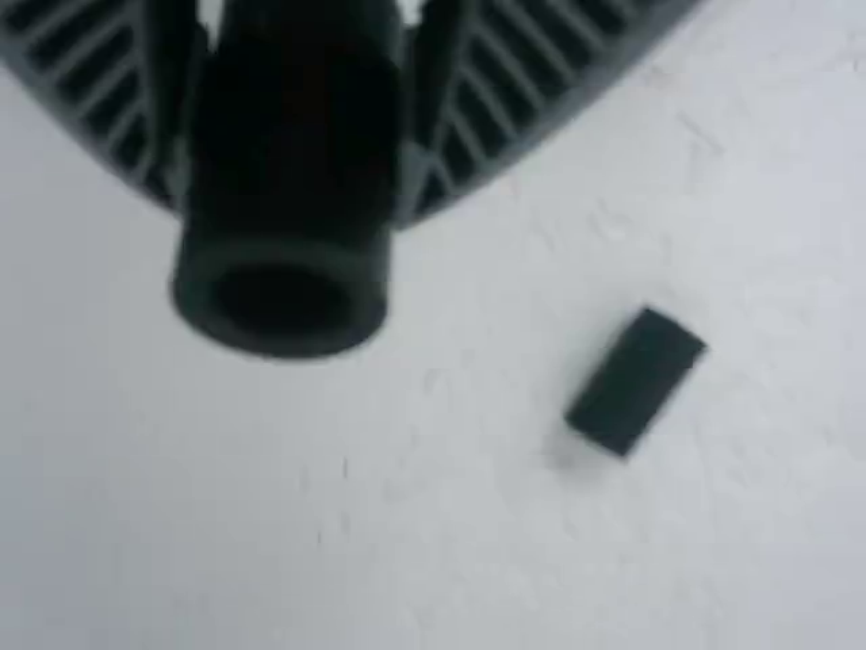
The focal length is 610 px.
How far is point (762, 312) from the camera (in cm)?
26.0
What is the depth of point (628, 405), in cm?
25.2
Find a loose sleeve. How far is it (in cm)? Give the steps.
Pixel: (636, 378)
Endpoints: (590, 440), (677, 321)
Apparent size = √((677 - 590)² + (440 - 321)²) = 147 px
Actual size ≈ 6.1 cm
Depth = focal length · actual size / apparent size = 610 · 6.1 / 147 = 25.3 cm
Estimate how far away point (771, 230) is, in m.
0.266
